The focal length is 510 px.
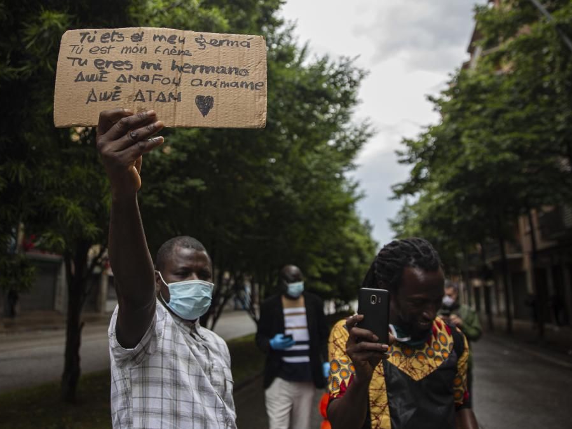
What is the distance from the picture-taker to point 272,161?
378 inches

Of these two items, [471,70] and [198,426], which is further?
[471,70]

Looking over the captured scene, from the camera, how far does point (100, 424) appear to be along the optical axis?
6497 mm

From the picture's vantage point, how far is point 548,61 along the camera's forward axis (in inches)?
557

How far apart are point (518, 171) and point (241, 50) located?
15040 mm

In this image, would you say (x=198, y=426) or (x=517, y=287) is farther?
(x=517, y=287)

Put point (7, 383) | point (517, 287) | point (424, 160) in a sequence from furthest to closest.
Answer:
point (517, 287) > point (424, 160) > point (7, 383)

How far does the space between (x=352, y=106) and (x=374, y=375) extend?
988 cm

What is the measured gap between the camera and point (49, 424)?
20.8 ft

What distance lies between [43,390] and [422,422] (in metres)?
8.34

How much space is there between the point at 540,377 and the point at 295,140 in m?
8.01

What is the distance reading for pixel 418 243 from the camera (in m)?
2.29

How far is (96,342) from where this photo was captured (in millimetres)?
18839

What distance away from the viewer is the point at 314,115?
359 inches

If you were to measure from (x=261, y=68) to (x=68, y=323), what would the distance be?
7.25 metres

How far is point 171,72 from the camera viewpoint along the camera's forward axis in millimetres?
1825

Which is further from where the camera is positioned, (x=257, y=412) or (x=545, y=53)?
(x=545, y=53)

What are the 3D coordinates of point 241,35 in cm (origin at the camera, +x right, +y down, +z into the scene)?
(-17, -69, 196)

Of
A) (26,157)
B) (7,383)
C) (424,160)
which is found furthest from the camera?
(424,160)

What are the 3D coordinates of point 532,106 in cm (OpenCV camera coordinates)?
(713, -313, 1475)

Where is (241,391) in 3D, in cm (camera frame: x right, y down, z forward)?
(-85, 343, 987)

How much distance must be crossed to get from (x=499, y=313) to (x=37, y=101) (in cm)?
4306

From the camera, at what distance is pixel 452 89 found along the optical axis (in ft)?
60.6
